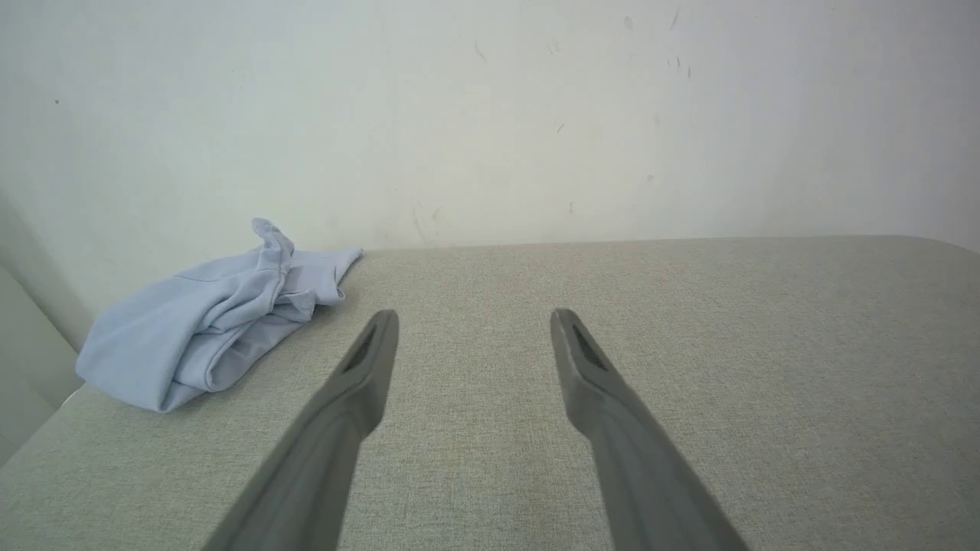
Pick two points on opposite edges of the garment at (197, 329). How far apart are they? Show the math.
Actual size: about 25.9 cm
Opposite edges: (100, 389), (324, 252)
Size in the image = sqrt((324 - 100)^2 + (389 - 252)^2) = 263 px
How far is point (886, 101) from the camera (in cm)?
55.3
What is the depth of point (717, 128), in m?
0.576
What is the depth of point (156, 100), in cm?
54.1
